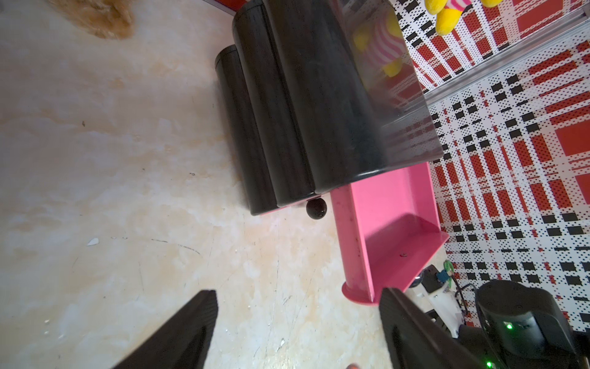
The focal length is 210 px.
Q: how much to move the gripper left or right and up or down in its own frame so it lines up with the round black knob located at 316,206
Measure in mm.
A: 29 mm right; 75 mm down
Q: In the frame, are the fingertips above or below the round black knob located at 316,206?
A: below
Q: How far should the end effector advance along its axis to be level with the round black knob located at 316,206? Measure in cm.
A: about 18.8 cm
